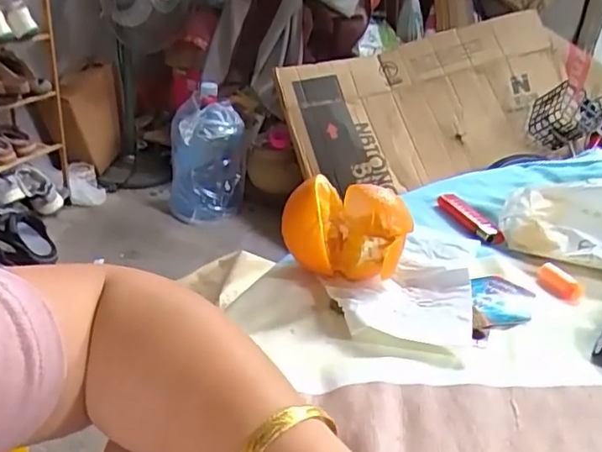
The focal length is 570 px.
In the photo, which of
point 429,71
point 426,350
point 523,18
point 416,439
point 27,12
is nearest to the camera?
point 416,439

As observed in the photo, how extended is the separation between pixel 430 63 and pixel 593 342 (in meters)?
2.09

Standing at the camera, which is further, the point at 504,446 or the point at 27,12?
the point at 27,12

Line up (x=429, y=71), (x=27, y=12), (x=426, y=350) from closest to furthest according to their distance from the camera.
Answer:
1. (x=426, y=350)
2. (x=27, y=12)
3. (x=429, y=71)

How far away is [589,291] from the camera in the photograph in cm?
41.7

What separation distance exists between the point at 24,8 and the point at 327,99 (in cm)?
112.0

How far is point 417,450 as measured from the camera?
0.913 ft

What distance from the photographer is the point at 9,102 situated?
203.9 cm

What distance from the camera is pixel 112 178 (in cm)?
274.4

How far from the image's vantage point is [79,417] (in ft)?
0.91

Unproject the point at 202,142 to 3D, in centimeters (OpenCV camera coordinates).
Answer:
(-37.1, -31.7, 217.0)

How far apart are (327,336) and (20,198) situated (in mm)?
2046

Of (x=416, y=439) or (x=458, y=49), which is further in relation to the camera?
(x=458, y=49)

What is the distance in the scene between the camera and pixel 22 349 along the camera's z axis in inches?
9.35

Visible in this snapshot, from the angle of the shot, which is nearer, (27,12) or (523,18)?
(27,12)

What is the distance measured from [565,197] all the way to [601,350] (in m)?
0.17

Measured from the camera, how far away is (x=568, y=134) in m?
2.11

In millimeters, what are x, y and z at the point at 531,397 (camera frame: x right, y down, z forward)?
(131, 98, 321)

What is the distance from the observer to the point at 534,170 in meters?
0.66

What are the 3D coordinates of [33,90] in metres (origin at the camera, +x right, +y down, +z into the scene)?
(-1.003, -0.508, 2.162)

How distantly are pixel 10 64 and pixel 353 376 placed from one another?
224.5 cm

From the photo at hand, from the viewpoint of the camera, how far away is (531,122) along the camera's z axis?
2.13 metres

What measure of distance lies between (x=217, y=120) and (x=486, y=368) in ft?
6.48
